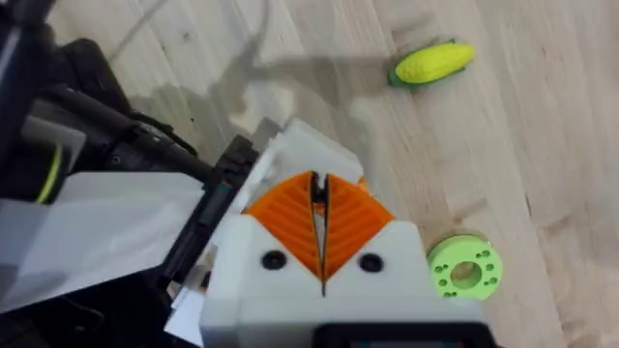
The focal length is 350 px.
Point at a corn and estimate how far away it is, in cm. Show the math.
Pixel: (431, 63)
Endpoints: (388, 79), (474, 48)
Size in pixels = √((474 − 388)² + (79 − 48)²) = 91 px
Actual size ≈ 9.1 cm
Depth = focal length × actual size ÷ size in pixels = 350 × 9.1 ÷ 91 = 35.0 cm
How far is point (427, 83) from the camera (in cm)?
36.3
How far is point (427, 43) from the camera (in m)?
0.38
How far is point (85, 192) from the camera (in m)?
0.14
